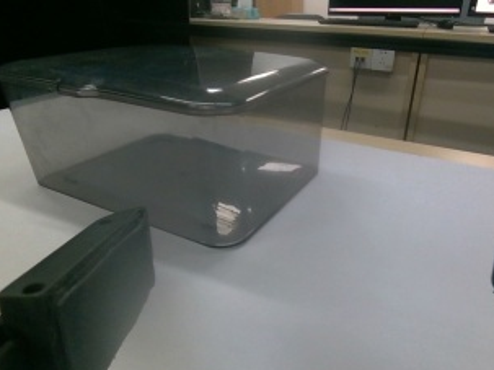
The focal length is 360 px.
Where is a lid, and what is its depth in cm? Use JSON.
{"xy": [188, 79], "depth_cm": 22.7}
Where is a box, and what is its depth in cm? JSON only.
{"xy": [173, 129], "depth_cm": 20.9}
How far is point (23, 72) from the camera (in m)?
0.258
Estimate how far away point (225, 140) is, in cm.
20.8
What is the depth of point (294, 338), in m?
0.181
